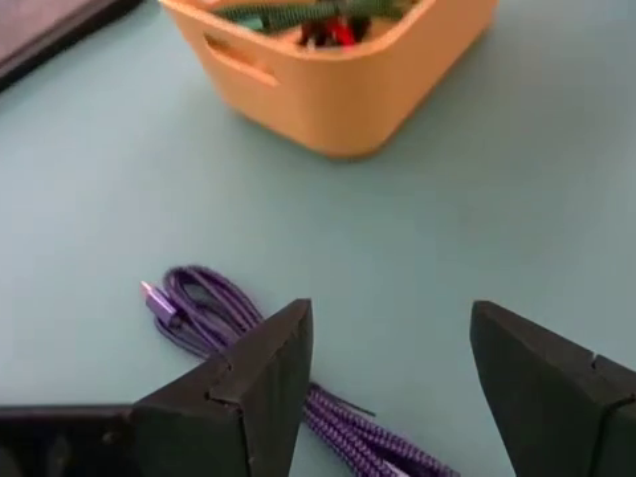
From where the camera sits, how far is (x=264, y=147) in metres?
0.262

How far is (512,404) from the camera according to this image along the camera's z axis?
8.1 cm

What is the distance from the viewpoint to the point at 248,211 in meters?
0.239

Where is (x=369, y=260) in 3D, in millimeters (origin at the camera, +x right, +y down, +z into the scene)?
(26, 11, 213)

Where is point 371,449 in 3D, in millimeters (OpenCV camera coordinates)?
(21, 82, 163)

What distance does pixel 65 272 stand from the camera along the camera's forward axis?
234 millimetres

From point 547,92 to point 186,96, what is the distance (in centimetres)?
23.6

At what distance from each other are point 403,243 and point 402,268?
0.047 ft

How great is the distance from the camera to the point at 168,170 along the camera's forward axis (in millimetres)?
263

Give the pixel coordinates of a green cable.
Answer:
[286,15]

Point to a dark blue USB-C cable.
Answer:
[208, 314]

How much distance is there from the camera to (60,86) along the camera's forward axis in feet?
1.049

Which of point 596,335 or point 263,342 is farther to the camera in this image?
point 596,335

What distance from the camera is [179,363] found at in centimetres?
19.9

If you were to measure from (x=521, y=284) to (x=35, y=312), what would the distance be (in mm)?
238

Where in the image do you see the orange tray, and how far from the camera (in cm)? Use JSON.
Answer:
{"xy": [349, 82], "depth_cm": 18.6}

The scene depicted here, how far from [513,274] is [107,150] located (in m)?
0.249

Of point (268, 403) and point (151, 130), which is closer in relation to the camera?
point (268, 403)

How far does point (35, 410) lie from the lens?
0.120ft

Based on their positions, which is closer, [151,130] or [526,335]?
[526,335]
